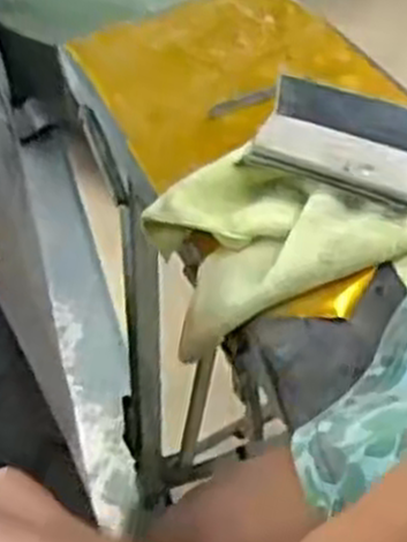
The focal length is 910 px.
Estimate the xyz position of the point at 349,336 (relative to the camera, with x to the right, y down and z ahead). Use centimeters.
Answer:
(10.1, 4.5, 62.4)

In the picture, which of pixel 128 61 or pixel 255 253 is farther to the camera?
pixel 128 61

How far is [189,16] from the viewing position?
952mm

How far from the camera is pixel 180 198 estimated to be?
698 mm

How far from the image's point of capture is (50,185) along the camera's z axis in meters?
1.95

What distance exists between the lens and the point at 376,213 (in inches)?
25.82

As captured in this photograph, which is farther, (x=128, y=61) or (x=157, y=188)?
(x=128, y=61)

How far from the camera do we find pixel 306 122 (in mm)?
726

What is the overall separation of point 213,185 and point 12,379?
15.70 inches

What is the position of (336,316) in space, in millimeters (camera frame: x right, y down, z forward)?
(92, 32, 626)

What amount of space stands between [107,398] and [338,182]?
880 millimetres

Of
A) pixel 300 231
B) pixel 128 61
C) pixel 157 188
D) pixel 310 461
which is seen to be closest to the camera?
pixel 310 461

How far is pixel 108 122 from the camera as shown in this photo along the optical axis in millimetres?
850

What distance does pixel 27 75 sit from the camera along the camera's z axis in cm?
208.9

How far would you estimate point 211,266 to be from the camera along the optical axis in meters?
0.67

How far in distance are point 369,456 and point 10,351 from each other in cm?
64.9

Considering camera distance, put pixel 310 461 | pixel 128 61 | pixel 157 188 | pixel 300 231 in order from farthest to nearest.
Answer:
pixel 128 61 → pixel 157 188 → pixel 300 231 → pixel 310 461

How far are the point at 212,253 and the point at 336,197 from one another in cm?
10.1

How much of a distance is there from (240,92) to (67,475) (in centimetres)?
56.5

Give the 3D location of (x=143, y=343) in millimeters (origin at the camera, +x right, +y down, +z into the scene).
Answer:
(-70, 86, 1091)

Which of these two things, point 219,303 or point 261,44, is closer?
point 219,303

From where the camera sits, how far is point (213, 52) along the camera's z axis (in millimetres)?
907

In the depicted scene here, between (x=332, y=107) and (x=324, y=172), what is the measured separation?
0.06 metres
